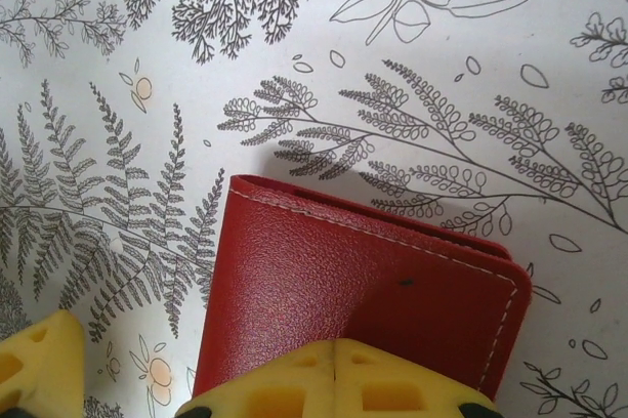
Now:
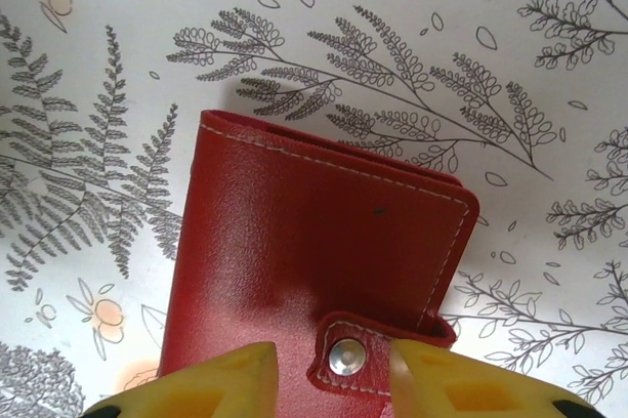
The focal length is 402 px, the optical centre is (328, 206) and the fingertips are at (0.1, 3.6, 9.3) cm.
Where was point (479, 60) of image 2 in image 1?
[528, 102]
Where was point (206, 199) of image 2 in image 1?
[232, 262]
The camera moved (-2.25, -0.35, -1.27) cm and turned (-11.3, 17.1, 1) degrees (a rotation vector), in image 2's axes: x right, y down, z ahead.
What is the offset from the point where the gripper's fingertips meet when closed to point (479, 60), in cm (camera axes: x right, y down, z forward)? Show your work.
Match in image 1: (528, 102)
Lens distortion: small
With the camera's turn undone = (528, 102) rotated by (11.3, -17.1, -1) degrees = (400, 24)
Parallax in x = 400 - 479 = -79 px
Pixels from centre = 400 - 328 = 72 px
Depth = (focal length * move right - pixels from centre * move ahead) / parallax = (402 * (-2.25) - 72 * (-1.27)) / (-79) = (-904.5 - (-91.44)) / (-79) = -813.06 / (-79) = 10.3 cm
Right of the camera = (x - centre x) * depth / focal length = (479 - 328) * 10.3 / 402 = 3.9 cm
Down from the camera = (y - centre y) * depth / focal length = (60 - 206) * 10.3 / 402 = -3.7 cm
From the fingertips = (right, down, depth) - fingertips = (3.9, -3.7, 10.3) - (0.1, 3.6, 9.3) = (3.8, -7.3, 1.0) cm
Is that point where the fingertips would close? no
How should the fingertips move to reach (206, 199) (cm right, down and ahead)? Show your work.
Match in image 1: (232, 262)
Lens distortion: small
With the camera's turn undone = (232, 262) rotated by (11.3, -17.1, -1) degrees = (93, 187)
Parallax in x = 93 - 206 = -113 px
Pixels from centre = 93 - 328 = -235 px
Depth = (focal length * move right - pixels from centre * move ahead) / parallax = (402 * (-2.25) - (-235) * (-1.27)) / (-113) = (-904.5 - 298.45) / (-113) = -1202.95 / (-113) = 10.6 cm
Right of the camera = (x - centre x) * depth / focal length = (206 - 328) * 10.6 / 402 = -3.2 cm
Down from the camera = (y - centre y) * depth / focal length = (199 - 206) * 10.6 / 402 = -0.2 cm
From the fingertips = (right, down, depth) - fingertips = (-3.2, -0.2, 10.6) - (0.1, 3.6, 9.3) = (-3.3, -3.8, 1.3) cm
Is that point where the fingertips would close? no
